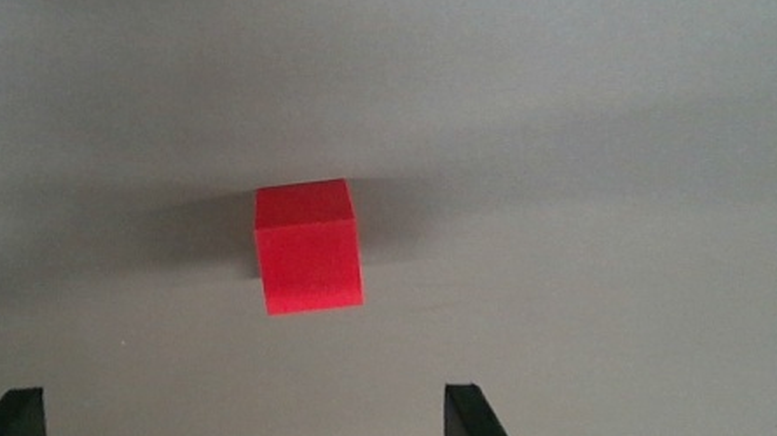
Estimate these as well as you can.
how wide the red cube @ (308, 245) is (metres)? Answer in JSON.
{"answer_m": 0.035}

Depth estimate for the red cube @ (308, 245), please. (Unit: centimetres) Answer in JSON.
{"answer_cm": 23.6}

